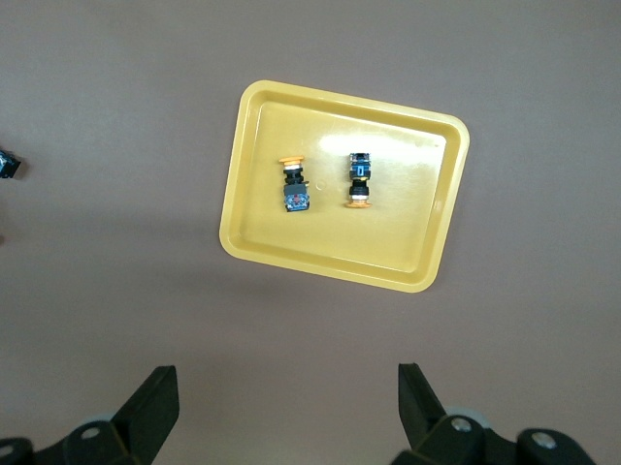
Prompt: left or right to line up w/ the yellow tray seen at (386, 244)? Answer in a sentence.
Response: It's right for the yellow tray.

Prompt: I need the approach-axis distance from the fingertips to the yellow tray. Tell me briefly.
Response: 421 millimeters along the approach axis.

